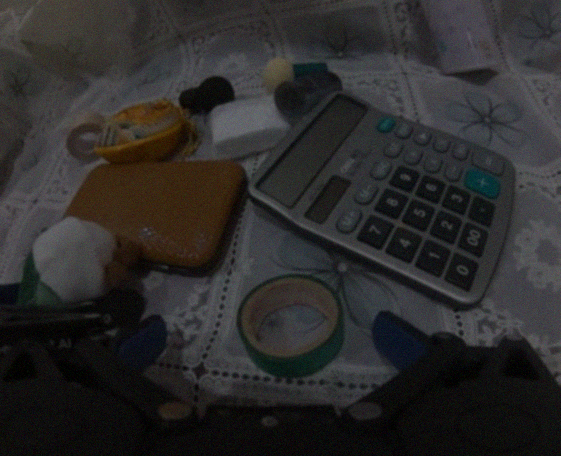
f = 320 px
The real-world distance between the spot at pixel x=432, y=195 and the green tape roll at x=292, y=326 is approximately 105 millimeters.
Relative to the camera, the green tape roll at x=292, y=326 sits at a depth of 151 millimeters.
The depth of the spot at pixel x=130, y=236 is 194 millimeters.
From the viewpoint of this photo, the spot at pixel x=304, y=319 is 152 millimeters away.
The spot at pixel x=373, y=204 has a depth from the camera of 175 millimeters.
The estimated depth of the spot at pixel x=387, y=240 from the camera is 161 millimeters.
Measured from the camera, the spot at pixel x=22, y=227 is 255 millimeters away.
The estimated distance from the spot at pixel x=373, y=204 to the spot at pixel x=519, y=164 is 118 millimeters.
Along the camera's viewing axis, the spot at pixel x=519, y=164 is 177 millimeters out.
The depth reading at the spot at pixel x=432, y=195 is 169 millimeters.
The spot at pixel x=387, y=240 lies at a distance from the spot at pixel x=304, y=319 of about 58 millimeters.
